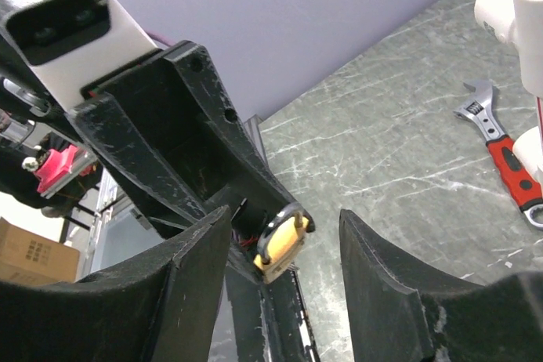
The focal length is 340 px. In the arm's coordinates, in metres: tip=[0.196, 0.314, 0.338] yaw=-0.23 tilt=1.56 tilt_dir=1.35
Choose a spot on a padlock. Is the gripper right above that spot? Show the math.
Padlock: at (282, 241)
Spot straight below the gripper: (448, 354)
Gap right in the image ~ -0.020 m
Gap up in the image ~ 0.007 m
Image right, in the arm's axes = (cos(yaw), sin(yaw)) = (cos(-0.23), sin(-0.23)) = (0.974, -0.228)
Image up, in the arm's axes = (-sin(yaw), cos(yaw)) = (0.228, 0.974)
Move = gap right * image right + gap up * image up = -0.020 * (0.974, -0.228) + 0.007 * (0.228, 0.974) = (-0.018, 0.011) m
Goal = tip + move = (0.196, 0.314) + (-0.018, 0.011) = (0.178, 0.325) m
Length of the move = sqrt((-0.018)**2 + 0.011**2) = 0.021 m
Lined up (within 0.02 m)? 0.021 >= 0.02, so no
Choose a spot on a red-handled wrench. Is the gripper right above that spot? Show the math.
Red-handled wrench: at (512, 169)
Spot straight below the gripper: (448, 354)
Gap right in the image ~ 0.131 m
Gap up in the image ~ 0.189 m
Image right, in the arm's axes = (cos(yaw), sin(yaw)) = (cos(-0.23), sin(-0.23)) = (0.974, -0.228)
Image up, in the arm's axes = (-sin(yaw), cos(yaw)) = (0.228, 0.974)
Move = gap right * image right + gap up * image up = 0.131 * (0.974, -0.228) + 0.189 * (0.228, 0.974) = (0.171, 0.154) m
Goal = tip + move = (0.196, 0.314) + (0.171, 0.154) = (0.367, 0.468) m
Length of the move = sqrt(0.171**2 + 0.154**2) = 0.230 m
Lined up (within 0.02 m)? 0.230 >= 0.02, so no
